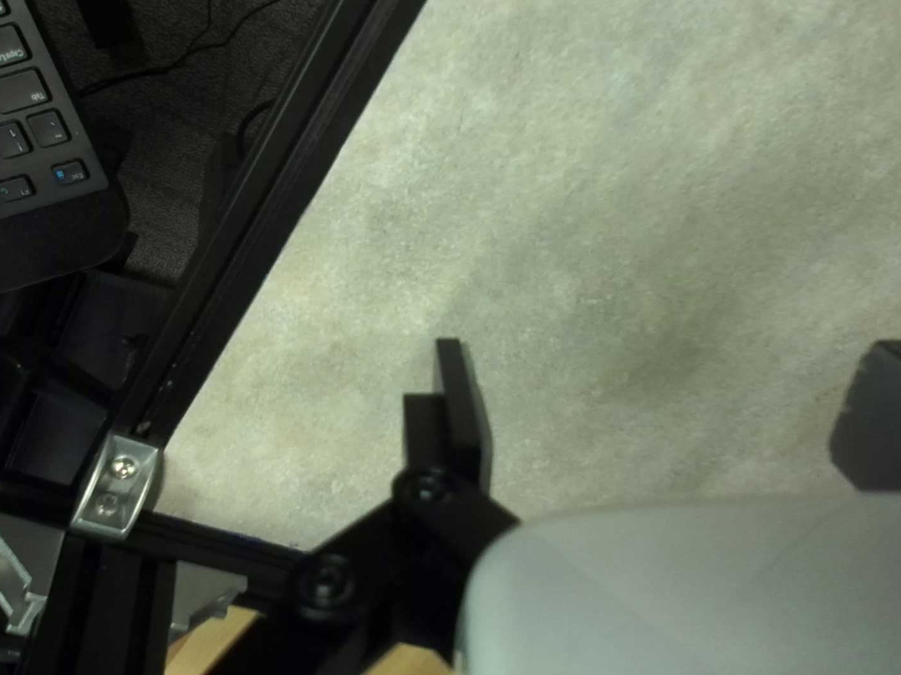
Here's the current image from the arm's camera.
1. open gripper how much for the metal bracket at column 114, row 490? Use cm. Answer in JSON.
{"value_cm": 2.0}
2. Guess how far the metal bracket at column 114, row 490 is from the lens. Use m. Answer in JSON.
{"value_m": 0.239}
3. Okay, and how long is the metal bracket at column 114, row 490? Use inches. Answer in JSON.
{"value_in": 1.4}
